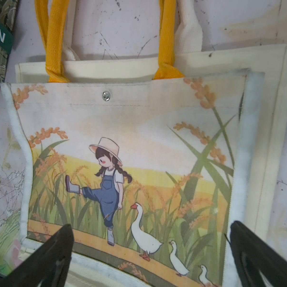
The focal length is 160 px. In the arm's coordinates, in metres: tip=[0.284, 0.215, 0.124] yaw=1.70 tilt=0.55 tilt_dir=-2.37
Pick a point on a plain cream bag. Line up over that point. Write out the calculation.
Plain cream bag: at (280, 124)
Going straight down, the gripper lands at: (178, 186)
Offset right in the image: about 0.095 m
Offset up in the image: about 0.063 m
Image right, in the arm's axes = (cos(yaw), sin(yaw)) = (cos(1.70), sin(1.70)) = (-0.129, 0.992)
Image up, in the arm's axes = (-sin(yaw), cos(yaw)) = (-0.992, -0.129)
Move = offset right * image right + offset up * image up = 0.095 * (-0.129, 0.992) + 0.063 * (-0.992, -0.129) = (-0.075, 0.086) m
Target = tip + move = (0.284, 0.215) + (-0.075, 0.086) = (0.209, 0.301) m
Length of the move = sqrt((-0.075)^2 + 0.086^2) = 0.114 m
Lined up before moving (within 0.02 m)? 0.114 >= 0.02, so no
